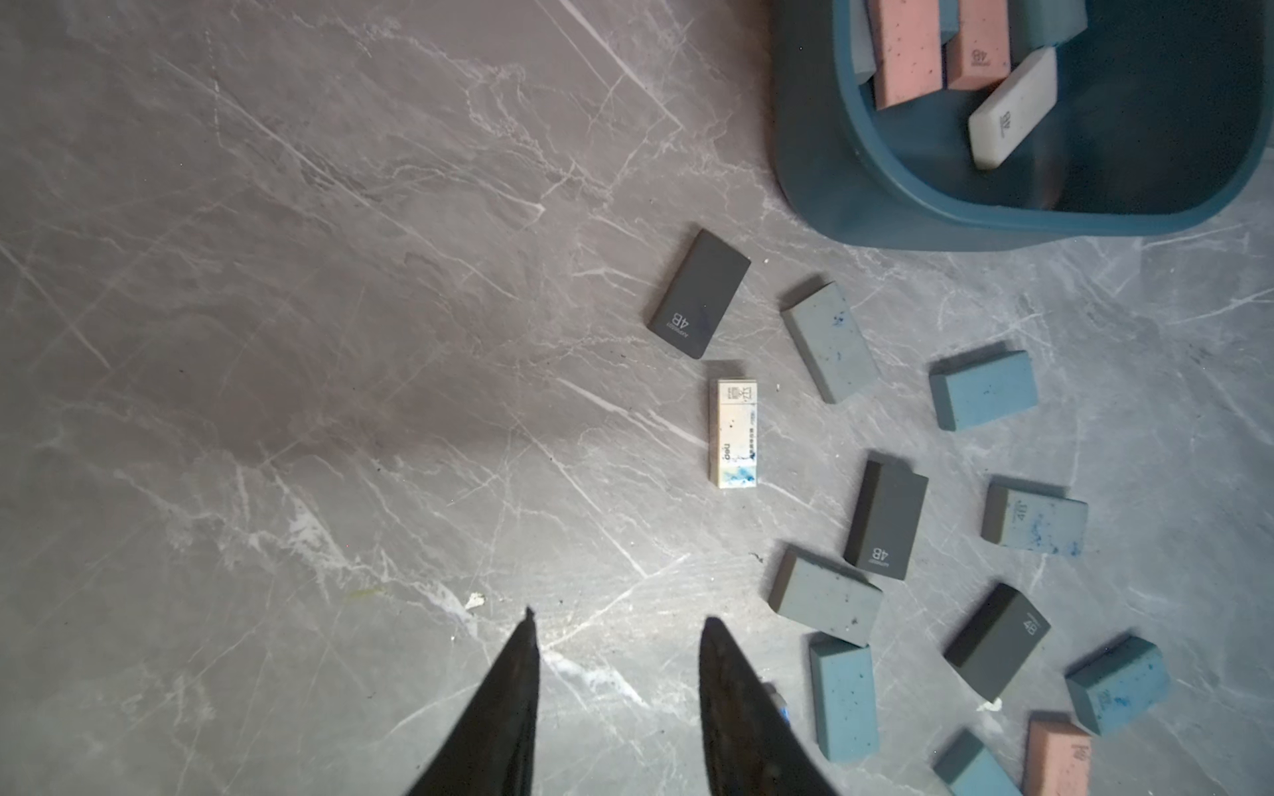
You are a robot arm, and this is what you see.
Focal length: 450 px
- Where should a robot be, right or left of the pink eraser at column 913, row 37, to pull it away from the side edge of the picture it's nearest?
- Left.
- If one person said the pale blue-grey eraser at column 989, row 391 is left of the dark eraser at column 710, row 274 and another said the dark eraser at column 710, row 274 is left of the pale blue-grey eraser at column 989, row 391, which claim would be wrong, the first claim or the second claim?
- The first claim.
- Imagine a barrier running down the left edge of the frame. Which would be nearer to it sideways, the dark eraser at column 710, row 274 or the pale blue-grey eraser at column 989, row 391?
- The dark eraser.
